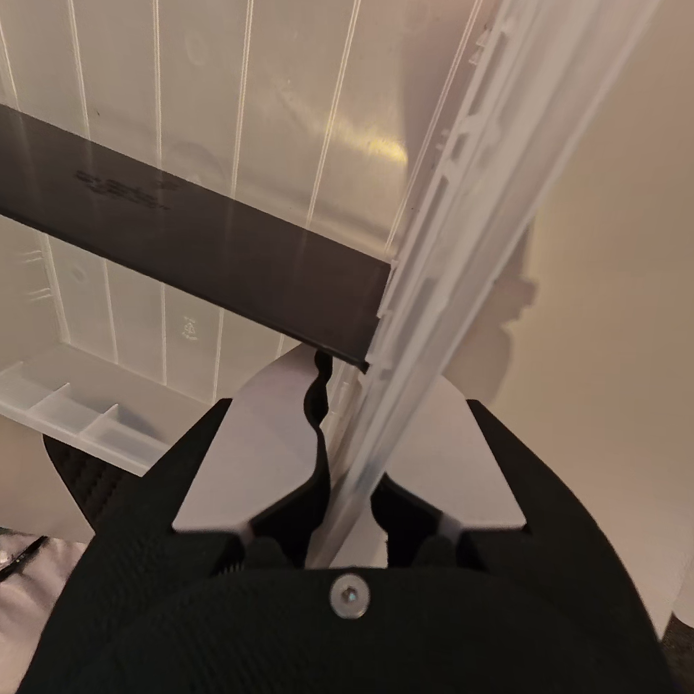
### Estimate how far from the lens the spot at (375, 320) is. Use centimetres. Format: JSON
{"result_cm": 10.3}

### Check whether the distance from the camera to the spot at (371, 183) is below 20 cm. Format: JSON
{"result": true}

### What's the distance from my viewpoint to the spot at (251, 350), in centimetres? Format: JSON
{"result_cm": 18.8}

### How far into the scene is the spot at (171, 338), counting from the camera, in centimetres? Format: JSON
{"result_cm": 19.7}

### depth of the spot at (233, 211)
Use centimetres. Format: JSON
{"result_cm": 14.1}

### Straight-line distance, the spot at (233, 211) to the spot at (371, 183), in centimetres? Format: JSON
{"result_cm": 5.7}

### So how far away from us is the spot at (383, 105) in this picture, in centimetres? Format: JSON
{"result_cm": 12.3}

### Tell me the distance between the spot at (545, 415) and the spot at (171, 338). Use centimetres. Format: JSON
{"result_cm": 21.2}

